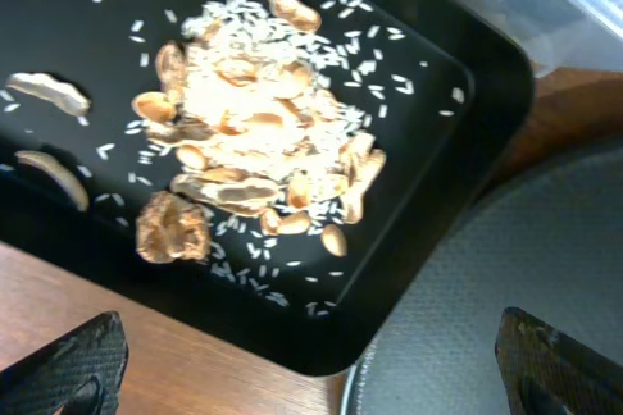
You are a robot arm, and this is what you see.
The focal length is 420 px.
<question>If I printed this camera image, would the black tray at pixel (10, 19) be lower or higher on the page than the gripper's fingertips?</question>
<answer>higher</answer>
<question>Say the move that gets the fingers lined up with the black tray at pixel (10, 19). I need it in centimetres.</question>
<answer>left by 14 cm; up by 6 cm</answer>
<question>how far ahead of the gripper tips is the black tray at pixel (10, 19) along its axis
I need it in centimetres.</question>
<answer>about 14 cm</answer>
